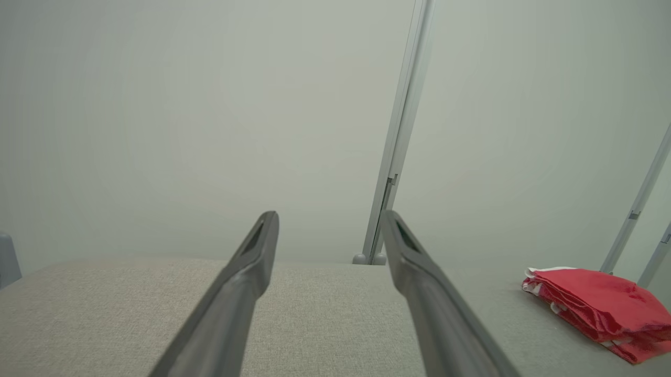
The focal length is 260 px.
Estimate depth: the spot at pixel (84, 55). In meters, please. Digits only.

0.538

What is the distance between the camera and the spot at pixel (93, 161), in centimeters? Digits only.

60.2

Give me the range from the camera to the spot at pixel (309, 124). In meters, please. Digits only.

0.678

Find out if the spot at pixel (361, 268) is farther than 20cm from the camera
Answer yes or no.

yes

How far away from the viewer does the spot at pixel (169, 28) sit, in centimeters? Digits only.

55.8

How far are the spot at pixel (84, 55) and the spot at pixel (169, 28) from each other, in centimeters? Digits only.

19.5

